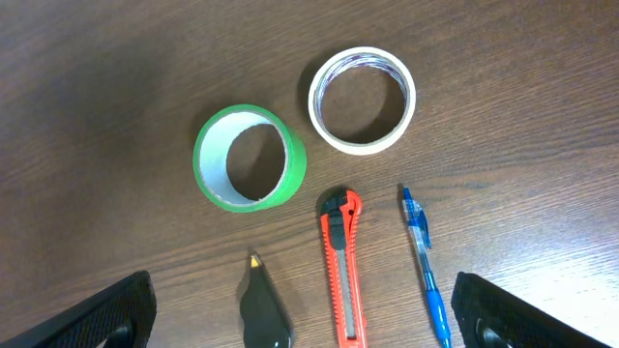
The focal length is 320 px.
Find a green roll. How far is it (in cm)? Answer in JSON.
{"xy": [242, 116], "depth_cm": 27.5}
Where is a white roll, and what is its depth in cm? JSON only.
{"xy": [358, 57], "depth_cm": 27.6}
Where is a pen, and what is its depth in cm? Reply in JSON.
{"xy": [416, 216], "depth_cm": 27.0}
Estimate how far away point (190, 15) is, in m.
0.335
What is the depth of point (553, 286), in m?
0.251
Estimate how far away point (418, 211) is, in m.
0.271
